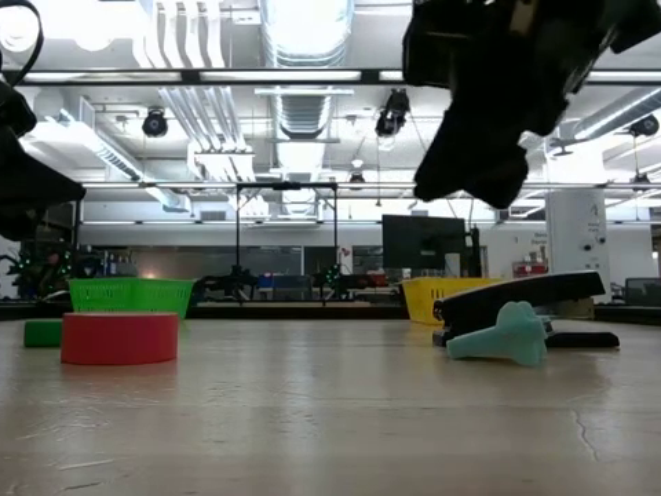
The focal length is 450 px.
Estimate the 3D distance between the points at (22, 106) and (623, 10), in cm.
48.3
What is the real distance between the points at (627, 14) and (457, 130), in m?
0.15
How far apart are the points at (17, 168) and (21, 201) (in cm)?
3.0
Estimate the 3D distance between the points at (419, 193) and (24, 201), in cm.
34.0
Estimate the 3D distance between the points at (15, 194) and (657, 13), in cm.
49.2
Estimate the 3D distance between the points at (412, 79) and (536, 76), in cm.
11.0
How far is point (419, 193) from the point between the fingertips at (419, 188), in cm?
0.6
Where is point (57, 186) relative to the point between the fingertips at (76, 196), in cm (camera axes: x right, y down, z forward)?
-1.2, -0.7, -0.9
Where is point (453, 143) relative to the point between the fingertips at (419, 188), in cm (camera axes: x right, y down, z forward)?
1.6, -2.3, -1.0
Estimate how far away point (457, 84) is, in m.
0.25
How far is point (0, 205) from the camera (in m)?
0.40
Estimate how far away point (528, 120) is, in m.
0.24
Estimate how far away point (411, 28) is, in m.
0.29
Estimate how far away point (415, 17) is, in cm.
29.2
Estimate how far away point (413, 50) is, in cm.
30.4
